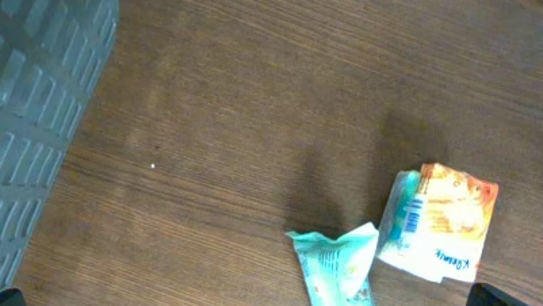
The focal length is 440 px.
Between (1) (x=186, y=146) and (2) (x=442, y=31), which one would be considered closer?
(1) (x=186, y=146)

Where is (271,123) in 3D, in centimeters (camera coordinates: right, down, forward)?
(-0.1, -2.5, 37.6)

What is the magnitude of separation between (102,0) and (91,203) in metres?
0.158

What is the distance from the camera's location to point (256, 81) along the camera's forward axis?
380 mm

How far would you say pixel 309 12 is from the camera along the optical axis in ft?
1.294

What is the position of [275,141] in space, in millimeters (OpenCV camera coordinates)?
(3, -10, 373)

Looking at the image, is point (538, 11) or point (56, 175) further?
point (538, 11)

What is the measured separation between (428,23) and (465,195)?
16.7 centimetres

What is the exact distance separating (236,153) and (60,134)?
137mm

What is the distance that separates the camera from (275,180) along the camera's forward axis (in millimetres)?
368

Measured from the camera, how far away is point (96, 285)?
34.2 centimetres

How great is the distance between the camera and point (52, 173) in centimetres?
33.1

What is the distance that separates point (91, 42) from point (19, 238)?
0.497 ft

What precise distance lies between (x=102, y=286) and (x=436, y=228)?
0.260 metres

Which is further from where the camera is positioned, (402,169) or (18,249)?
(402,169)

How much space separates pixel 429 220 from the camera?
1.062 ft

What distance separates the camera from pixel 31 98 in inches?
9.20

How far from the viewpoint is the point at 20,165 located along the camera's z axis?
257 millimetres

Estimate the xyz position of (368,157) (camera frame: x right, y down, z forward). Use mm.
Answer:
(83, 4, 380)

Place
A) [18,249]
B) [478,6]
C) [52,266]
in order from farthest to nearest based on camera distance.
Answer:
[478,6]
[52,266]
[18,249]

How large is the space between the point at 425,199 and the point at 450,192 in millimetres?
18

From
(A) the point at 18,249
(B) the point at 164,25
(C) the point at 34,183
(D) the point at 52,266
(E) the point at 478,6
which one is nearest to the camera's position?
(C) the point at 34,183

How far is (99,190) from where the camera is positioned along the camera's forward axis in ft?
1.155
